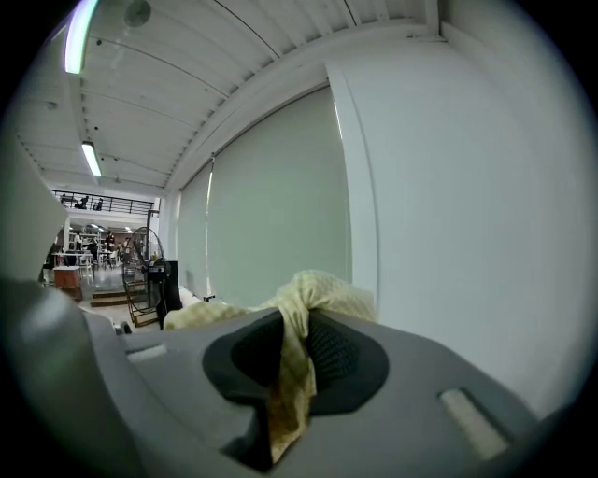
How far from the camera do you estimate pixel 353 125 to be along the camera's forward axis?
0.527 m

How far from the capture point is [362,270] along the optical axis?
0.498m

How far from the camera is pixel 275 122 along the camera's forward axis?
1041 mm

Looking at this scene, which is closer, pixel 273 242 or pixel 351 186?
pixel 351 186

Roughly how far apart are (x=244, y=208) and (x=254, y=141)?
2.207ft

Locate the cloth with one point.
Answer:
[321, 289]

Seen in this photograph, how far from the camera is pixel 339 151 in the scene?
2.393 feet

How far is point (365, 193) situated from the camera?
501mm

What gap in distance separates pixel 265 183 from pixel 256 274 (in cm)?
72.1

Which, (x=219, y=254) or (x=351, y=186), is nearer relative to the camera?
(x=351, y=186)

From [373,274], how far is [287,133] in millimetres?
1129

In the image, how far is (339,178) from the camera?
28.80 inches

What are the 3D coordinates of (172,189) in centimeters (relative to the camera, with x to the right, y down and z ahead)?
(-311.7, -119.6, 269.5)

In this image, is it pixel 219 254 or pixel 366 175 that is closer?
pixel 366 175

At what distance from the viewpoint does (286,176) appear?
0.937 meters

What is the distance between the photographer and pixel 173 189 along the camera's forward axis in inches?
105.23

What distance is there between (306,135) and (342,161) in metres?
0.374

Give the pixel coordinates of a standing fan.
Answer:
(150,272)

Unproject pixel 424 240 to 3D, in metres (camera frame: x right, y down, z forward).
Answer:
(0.432, 0.006, 0.395)
